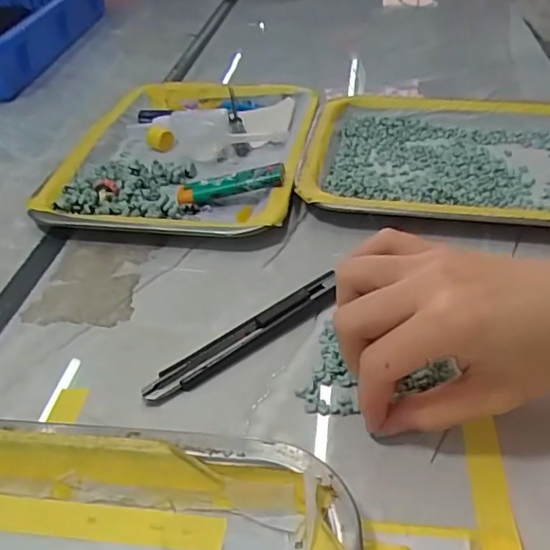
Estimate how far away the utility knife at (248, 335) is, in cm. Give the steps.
Edge pixels: (143, 399), (334, 285)
True size across the view ~ 12.4 cm
Size in the image = sqrt((334 - 143)**2 + (399 - 285)**2) = 222 px
Focal length ~ 580 px
Depth = focal length * true size / size in the image = 580 * 12.4 / 222 = 32.4 cm
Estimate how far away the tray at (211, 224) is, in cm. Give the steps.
Edge pixels: (30, 197), (288, 211)
True size across the view ~ 22.0 cm
Size in the image = sqrt((288 - 30)**2 + (211 - 197)**2) = 258 px
Depth = focal length * true size / size in the image = 580 * 22.0 / 258 = 49.5 cm
